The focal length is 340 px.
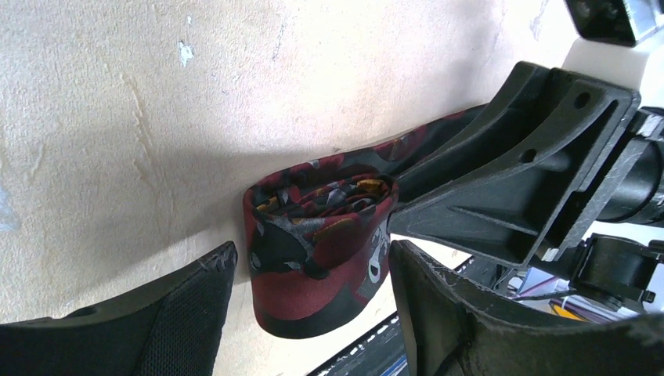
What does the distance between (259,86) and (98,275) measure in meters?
0.106

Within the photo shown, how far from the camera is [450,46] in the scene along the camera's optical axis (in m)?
0.246

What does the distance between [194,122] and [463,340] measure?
129 mm

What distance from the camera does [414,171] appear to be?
8.14 inches

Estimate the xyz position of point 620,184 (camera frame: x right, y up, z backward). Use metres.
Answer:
(0.150, 0.004, -0.176)

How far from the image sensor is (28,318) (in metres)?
0.125

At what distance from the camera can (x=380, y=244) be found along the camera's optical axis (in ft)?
0.544

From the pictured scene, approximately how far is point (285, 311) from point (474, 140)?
14.4cm

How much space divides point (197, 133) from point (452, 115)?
7.90 inches

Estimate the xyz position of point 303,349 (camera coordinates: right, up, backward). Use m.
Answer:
(-0.024, -0.113, -0.240)

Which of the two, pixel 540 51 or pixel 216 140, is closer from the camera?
pixel 216 140

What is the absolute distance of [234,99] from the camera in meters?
0.152

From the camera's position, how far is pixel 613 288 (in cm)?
39.5

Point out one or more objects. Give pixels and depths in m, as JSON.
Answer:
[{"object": "coil", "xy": [321, 258], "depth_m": 0.143}]

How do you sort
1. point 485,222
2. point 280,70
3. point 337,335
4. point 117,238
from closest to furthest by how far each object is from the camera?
point 117,238 → point 280,70 → point 485,222 → point 337,335

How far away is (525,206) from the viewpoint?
187 millimetres

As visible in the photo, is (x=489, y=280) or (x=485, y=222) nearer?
(x=485, y=222)

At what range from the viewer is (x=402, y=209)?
0.188m
